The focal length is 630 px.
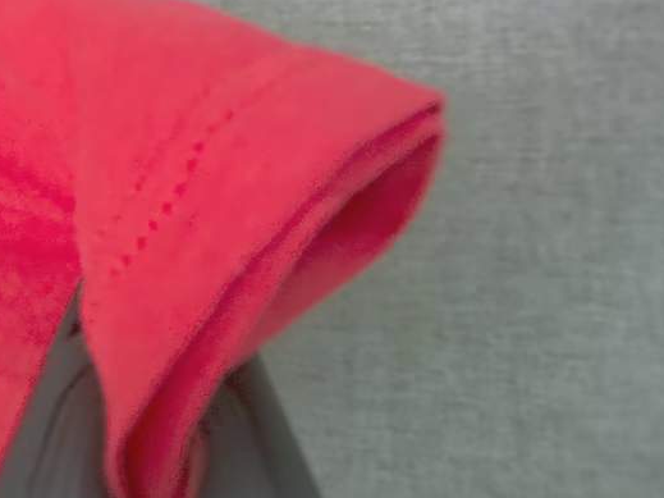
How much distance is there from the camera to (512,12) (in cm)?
13.3

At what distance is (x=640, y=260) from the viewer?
13.5 cm

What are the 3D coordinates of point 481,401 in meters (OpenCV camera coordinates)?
(0.028, 0.029, 0.137)

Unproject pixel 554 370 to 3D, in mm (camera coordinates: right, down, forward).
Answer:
(40, 23, 136)

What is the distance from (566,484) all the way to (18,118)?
13.2cm

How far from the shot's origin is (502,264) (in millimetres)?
135

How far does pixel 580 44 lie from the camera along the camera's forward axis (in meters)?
0.133

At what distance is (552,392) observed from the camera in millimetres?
137

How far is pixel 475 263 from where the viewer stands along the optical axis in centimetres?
13.5

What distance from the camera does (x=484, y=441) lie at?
0.451 feet

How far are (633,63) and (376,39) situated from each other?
0.153 ft

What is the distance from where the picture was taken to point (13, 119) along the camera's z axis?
12.1 centimetres

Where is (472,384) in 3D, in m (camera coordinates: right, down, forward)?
(0.026, 0.026, 0.136)

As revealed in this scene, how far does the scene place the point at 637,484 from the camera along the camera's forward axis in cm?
13.9
